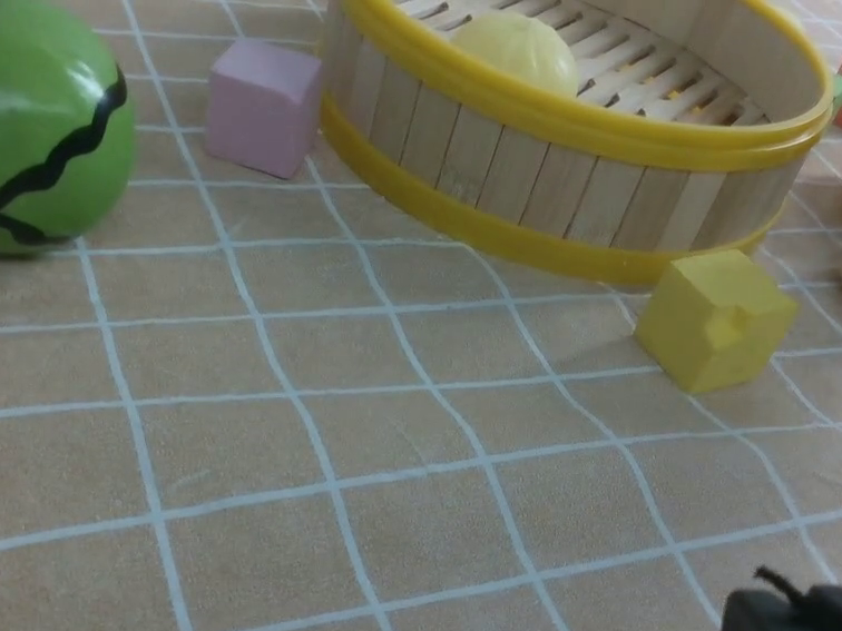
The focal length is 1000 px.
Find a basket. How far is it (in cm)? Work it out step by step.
Location: (617, 179)
Opposite edges: (329, 141), (815, 141)
Size in the image = 815 - 329 = 486 px
Real size ≈ 18.6 cm
Distance = focal length * real size / size in the image = 1000 * 18.6 / 486 = 38.3 cm
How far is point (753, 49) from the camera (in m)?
0.471
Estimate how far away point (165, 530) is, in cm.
25.2
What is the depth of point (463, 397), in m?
0.315
